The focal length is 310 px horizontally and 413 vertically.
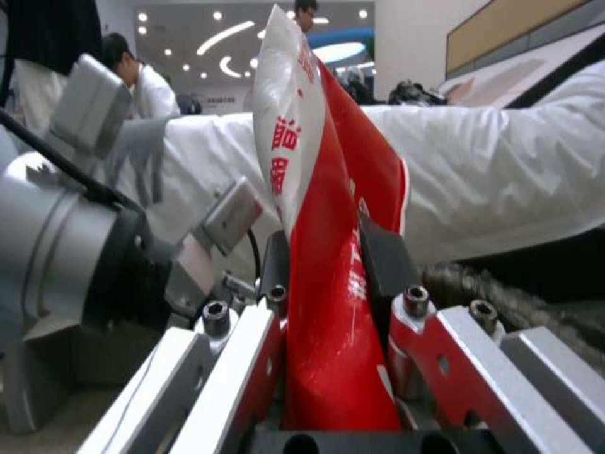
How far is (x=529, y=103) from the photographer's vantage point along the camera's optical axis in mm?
713

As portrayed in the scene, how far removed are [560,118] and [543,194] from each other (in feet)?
0.438

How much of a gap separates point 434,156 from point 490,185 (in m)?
0.121

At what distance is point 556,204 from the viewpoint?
613 mm

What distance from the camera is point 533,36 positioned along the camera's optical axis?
4.913 feet

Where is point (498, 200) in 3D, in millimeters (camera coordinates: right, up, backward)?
(392, 41, -607)

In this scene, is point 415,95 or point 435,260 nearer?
point 435,260

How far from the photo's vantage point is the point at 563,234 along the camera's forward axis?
0.624m

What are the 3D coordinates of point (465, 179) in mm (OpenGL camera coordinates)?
(321, 71, -598)

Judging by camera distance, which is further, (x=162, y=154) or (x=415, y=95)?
(x=415, y=95)

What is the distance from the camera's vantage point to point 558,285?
0.705m

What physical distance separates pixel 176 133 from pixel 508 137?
66.4cm

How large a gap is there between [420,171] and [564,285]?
0.440 metres

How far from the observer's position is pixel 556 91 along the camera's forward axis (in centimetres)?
68.9

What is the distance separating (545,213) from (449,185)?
21.2cm

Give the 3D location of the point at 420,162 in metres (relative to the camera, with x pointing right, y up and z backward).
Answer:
(0.232, 0.095, -0.598)

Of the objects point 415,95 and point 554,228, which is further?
point 415,95

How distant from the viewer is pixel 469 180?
0.599 m

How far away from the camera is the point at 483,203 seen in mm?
605

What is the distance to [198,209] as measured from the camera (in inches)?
23.10

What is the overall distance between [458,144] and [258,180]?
15.70 inches
